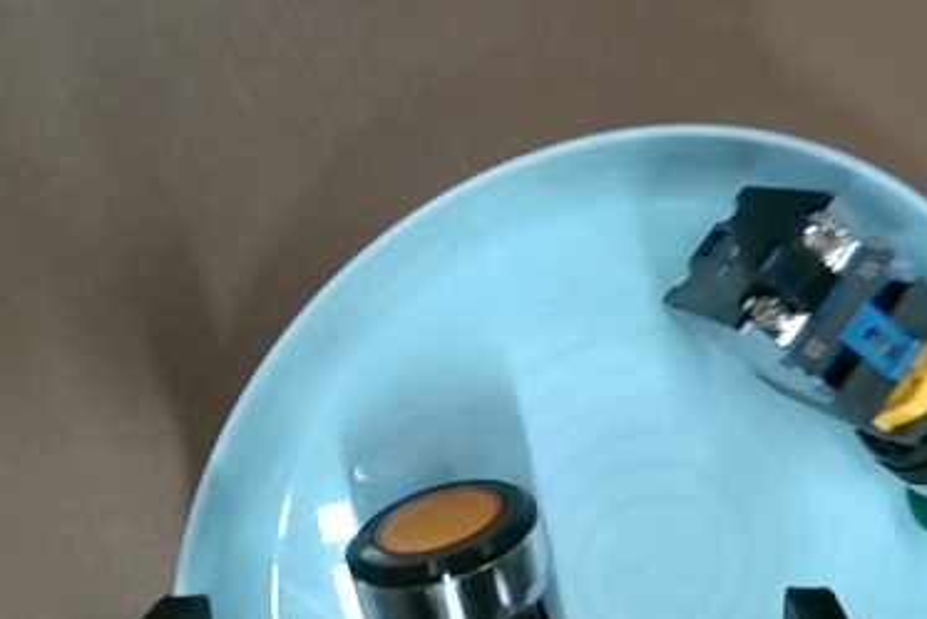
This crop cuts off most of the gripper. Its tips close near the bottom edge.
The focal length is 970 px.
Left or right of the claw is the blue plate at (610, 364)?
right
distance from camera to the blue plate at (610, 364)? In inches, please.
7.7
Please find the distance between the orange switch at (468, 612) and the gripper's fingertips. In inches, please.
0.3
